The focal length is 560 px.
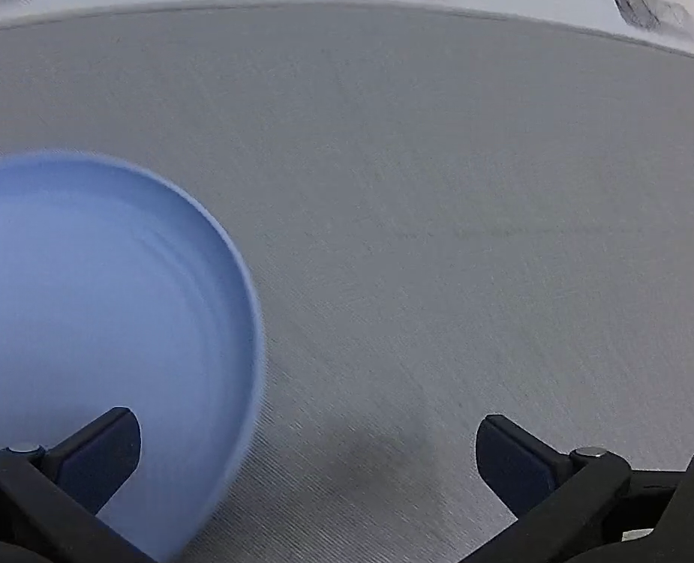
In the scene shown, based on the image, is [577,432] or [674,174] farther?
[674,174]

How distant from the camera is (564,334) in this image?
244 millimetres

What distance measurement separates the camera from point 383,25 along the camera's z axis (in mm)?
365

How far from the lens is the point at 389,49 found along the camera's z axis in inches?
13.76

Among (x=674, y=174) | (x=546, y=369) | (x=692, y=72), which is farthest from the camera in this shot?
(x=692, y=72)

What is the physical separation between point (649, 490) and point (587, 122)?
0.315m

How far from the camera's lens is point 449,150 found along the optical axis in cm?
30.1

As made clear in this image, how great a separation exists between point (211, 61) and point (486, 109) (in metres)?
0.171

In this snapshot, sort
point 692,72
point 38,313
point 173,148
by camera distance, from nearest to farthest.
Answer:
1. point 38,313
2. point 173,148
3. point 692,72

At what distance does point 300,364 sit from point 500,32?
30.7 cm

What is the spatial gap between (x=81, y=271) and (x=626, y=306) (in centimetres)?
25.9

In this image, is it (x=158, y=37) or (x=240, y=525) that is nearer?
(x=240, y=525)

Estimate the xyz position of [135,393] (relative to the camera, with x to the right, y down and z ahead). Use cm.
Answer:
(-7.9, 4.3, 19.9)

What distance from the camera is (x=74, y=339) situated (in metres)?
0.207

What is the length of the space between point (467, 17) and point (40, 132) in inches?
12.23

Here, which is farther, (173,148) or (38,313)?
(173,148)

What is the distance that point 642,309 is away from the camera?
259 mm

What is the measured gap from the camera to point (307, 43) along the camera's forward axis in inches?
13.44

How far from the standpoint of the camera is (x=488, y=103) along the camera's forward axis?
0.331 m

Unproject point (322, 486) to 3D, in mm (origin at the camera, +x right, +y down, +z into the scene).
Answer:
(-8, 74, 194)

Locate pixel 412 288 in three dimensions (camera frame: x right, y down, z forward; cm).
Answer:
(2.9, 0.3, 24.8)

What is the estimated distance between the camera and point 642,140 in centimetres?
34.1

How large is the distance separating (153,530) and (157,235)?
12.3 cm
